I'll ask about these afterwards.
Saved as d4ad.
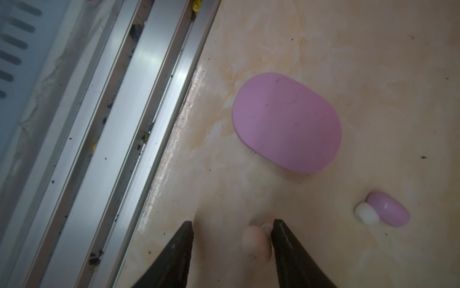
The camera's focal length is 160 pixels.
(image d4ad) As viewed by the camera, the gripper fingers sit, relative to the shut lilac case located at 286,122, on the left.
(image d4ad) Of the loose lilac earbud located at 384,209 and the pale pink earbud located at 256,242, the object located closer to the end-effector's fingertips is the pale pink earbud.
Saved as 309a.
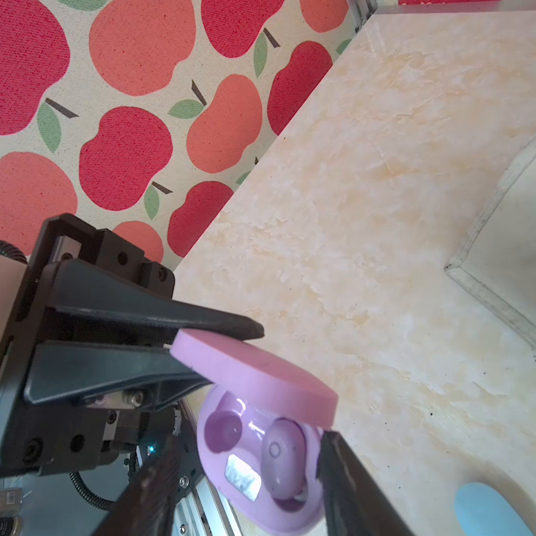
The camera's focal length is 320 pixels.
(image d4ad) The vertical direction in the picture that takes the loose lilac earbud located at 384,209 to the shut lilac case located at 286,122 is up.
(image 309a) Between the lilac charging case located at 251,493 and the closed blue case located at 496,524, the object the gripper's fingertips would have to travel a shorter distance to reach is the lilac charging case.
